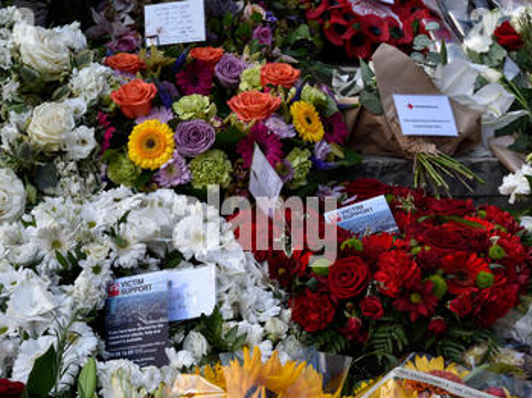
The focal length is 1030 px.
Q1. Q: distance between the white card with text @ <264, 182> and the printed card @ <365, 217>? Measure in m.
A1. 0.20 metres

Q2. How much is the distance from the paper tag @ <137, 319> to the bouquet of flowers @ <76, 276>? Measure in m.
A2. 0.12 metres

Q3. how far away is the white card with text @ <264, 182> from the camera in this shot
Measure in m.
A3. 1.76 metres

Q4. Determine the distance from the spot at <261, 267> to the spot at <362, 147>. Measure in m.
A4. 0.58 metres

Q5. Give the depth of the bouquet of flowers @ <76, 276> relative to the camera. Measure in m.
A5. 1.50 metres

